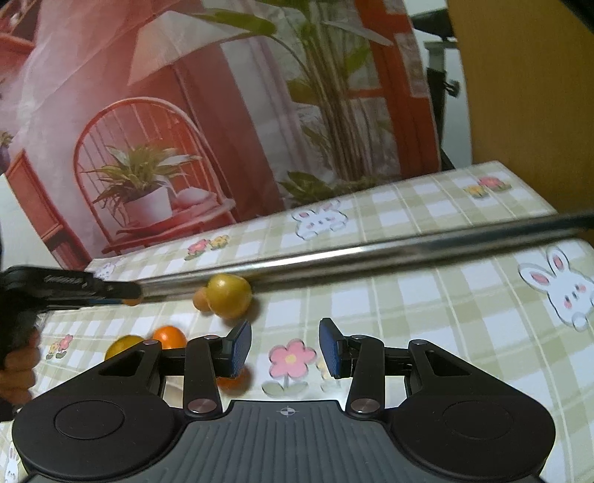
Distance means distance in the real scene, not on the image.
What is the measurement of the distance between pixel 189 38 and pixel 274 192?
0.430 m

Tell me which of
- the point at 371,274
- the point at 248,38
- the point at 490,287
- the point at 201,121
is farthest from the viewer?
the point at 201,121

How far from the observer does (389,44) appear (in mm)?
426

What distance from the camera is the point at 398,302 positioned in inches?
9.46

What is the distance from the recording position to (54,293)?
0.170 metres

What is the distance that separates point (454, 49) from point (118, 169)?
1.015m

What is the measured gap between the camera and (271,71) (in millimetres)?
485

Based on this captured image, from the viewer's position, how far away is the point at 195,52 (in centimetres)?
45.0

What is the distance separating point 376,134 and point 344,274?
0.417m

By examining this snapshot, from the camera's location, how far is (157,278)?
369 mm

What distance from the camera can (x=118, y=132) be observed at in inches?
21.68

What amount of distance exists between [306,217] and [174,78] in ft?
1.440

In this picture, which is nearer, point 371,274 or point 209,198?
point 371,274

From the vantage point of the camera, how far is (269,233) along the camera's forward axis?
1.374 feet

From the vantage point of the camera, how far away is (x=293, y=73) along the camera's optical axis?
19.13 inches

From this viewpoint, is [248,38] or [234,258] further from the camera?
[248,38]

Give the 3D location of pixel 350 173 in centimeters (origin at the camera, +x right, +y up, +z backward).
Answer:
(15.3, 20.1, -61.9)

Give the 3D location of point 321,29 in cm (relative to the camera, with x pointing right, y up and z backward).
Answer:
(7.5, 47.0, -41.9)

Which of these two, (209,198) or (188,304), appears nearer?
(188,304)

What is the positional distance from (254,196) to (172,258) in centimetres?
28.6

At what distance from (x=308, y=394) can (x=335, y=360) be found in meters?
0.127

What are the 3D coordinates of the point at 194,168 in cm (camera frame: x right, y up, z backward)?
(-21.9, 22.1, -62.5)

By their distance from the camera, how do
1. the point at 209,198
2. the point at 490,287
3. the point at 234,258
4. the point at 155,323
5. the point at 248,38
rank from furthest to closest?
the point at 209,198 > the point at 248,38 > the point at 234,258 > the point at 155,323 > the point at 490,287
